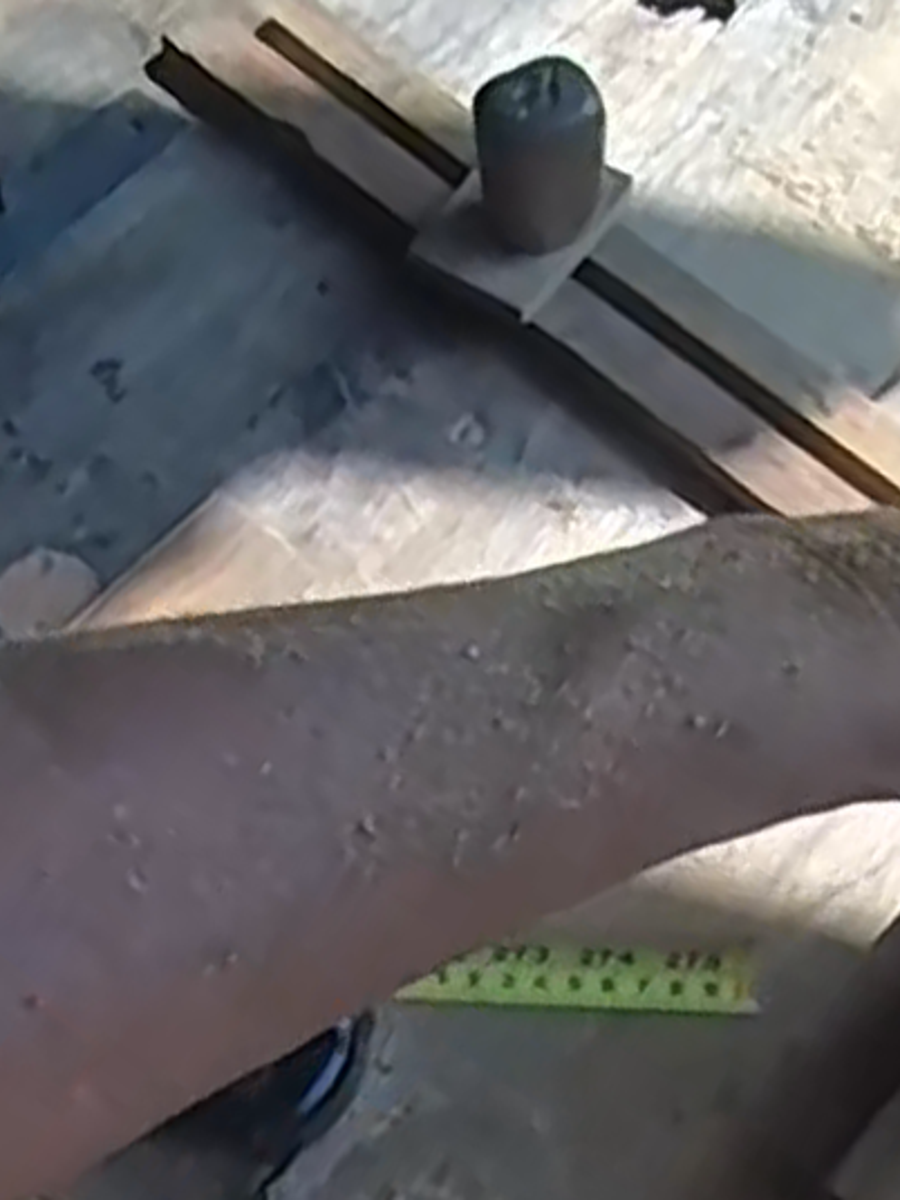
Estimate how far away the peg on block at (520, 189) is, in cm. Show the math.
Edges: (589, 75), (466, 292)
Physical size ≈ 8.8 cm
Size in the image = √((589 − 466)² + (292 − 75)²) = 249 px
Focal length ≈ 1650 px
Distance = focal length × physical size ÷ size in the image = 1650 × 8.8 ÷ 249 = 58.3 cm
